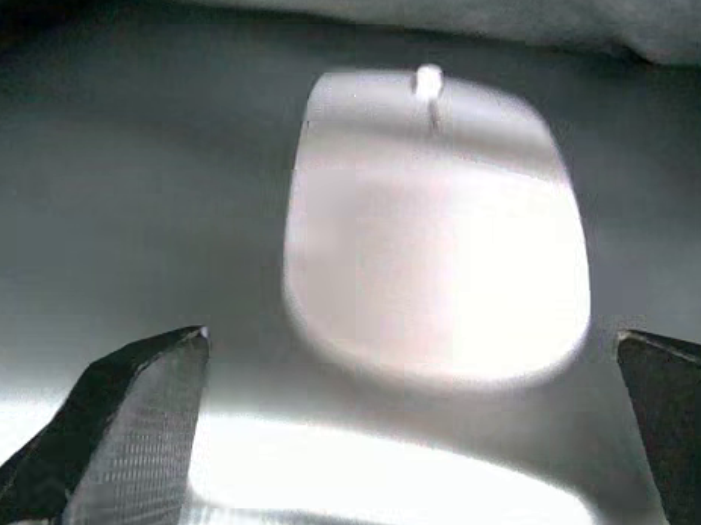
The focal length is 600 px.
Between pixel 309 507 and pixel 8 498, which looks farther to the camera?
pixel 309 507

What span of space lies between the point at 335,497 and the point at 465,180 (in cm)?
6.8

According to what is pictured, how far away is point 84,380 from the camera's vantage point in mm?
72

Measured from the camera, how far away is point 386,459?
0.091 m

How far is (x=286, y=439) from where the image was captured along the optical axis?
0.310ft

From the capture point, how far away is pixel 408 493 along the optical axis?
0.291 feet

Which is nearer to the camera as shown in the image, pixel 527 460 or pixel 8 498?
pixel 8 498

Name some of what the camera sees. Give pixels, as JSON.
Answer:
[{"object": "laptop", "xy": [52, 215]}, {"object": "mouse", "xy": [436, 229]}]

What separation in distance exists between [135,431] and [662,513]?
81mm

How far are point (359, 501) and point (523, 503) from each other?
0.026m

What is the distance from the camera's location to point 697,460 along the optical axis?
77mm

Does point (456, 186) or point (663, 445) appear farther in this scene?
point (456, 186)

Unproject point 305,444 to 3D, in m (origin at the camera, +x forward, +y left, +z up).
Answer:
(0.093, 0.007, -0.029)

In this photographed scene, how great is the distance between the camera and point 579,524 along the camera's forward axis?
92mm

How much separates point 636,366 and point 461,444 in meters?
0.030

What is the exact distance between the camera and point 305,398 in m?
0.095

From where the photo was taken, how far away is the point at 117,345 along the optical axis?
0.097 m

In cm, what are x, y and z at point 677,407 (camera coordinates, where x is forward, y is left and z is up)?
(8.3, -4.6, -2.1)
